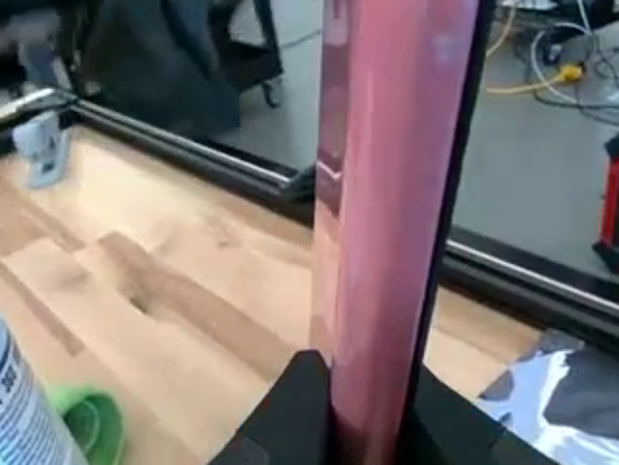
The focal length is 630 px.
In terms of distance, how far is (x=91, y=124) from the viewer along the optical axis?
0.770 m

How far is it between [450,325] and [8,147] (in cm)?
60.1

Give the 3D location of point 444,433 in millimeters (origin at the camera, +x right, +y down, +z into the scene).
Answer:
(16, 24, 73)

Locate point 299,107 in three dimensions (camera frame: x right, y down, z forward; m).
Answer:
(-0.049, -0.582, 3.010)

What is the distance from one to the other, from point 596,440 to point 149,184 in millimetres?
459

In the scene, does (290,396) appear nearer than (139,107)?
Yes

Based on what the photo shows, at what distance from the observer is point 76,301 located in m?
0.465

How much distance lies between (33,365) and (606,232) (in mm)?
1511

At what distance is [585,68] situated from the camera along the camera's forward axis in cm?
285.6

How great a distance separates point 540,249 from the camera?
1.809 m

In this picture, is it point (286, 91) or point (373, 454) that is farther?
point (286, 91)

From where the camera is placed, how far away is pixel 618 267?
162.0 cm

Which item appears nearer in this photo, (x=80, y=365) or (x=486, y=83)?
(x=80, y=365)

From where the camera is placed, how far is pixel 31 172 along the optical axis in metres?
0.683

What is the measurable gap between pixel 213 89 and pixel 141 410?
0.186m

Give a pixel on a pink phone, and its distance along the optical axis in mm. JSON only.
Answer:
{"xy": [388, 197], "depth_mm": 60}

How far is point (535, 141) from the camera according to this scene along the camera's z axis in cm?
238.6

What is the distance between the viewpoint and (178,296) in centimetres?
45.1
